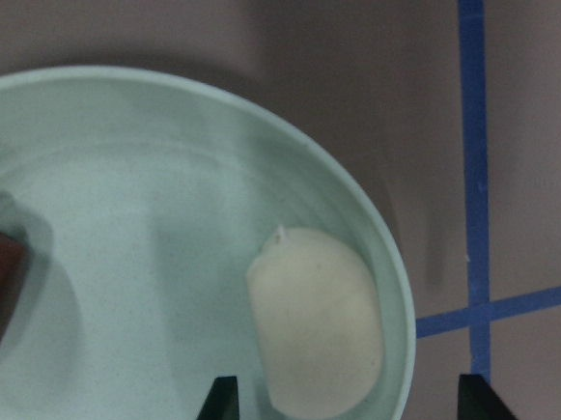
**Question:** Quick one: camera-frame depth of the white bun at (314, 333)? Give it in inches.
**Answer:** approx. 5.8in

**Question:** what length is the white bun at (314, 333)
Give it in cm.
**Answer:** approx. 6.6cm

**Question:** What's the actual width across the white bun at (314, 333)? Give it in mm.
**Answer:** approx. 44mm

